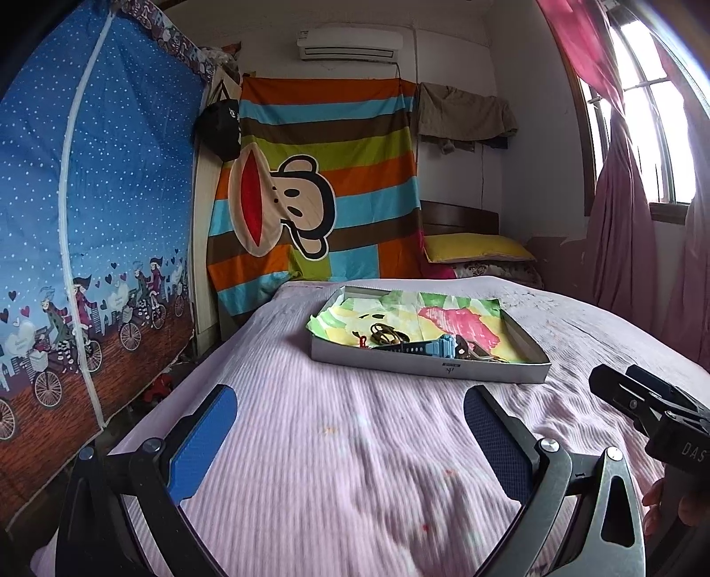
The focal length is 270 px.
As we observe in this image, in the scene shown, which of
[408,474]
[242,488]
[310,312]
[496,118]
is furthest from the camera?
[496,118]

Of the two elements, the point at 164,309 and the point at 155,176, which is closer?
the point at 155,176

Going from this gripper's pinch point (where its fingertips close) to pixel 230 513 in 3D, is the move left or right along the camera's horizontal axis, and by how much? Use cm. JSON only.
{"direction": "left", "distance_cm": 7.7}

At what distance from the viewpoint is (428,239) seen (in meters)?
1.514

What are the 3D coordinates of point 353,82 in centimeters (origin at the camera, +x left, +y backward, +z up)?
(-1.9, -145.5, 162.8)

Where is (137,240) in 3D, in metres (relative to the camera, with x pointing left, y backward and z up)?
(0.701, -0.674, 0.226)

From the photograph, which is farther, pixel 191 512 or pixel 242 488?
pixel 242 488

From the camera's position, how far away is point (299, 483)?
6.36 inches

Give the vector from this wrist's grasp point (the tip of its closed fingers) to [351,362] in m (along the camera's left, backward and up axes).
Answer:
(-0.001, -0.210, -0.032)

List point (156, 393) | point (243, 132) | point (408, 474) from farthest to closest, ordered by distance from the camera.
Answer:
point (243, 132), point (156, 393), point (408, 474)

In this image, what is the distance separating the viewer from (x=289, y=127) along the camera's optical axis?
147.2 cm

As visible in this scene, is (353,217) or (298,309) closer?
(298,309)

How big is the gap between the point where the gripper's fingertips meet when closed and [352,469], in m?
0.104

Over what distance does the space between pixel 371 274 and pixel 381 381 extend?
4.259 feet

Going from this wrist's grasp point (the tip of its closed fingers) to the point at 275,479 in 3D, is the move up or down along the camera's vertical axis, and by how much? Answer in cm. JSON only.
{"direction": "down", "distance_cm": 8.5}

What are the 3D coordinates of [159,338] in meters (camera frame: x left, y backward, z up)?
(0.723, -0.846, -0.109)

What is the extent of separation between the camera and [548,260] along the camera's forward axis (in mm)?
1275

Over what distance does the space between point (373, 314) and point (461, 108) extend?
192.6 cm

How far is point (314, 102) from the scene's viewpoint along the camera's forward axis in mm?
1457

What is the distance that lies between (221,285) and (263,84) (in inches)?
56.49

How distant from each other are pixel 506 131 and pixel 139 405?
104.34 inches

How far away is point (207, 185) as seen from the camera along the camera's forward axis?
1.204 metres

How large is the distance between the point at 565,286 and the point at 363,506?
1520 mm

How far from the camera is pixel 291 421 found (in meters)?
0.224

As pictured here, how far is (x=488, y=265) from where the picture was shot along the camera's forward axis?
1.325m

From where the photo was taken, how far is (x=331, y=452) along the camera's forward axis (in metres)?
0.198

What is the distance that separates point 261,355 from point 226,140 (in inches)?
50.41
